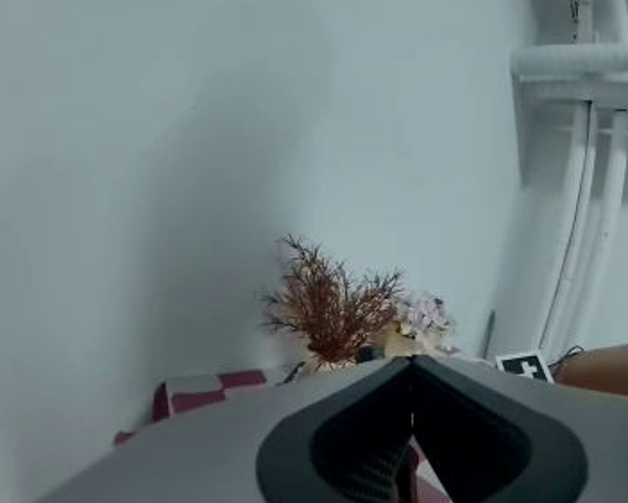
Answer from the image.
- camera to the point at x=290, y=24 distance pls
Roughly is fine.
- 39 cm.
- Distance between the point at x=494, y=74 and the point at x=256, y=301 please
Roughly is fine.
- 113 cm.
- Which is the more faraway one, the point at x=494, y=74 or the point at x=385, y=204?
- The point at x=494, y=74.
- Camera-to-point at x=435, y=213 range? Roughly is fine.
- 75 cm.
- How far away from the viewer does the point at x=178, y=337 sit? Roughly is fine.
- 45 cm.
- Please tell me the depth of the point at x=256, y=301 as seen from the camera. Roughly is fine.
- 51 cm.
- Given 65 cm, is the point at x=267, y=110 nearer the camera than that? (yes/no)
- Yes.
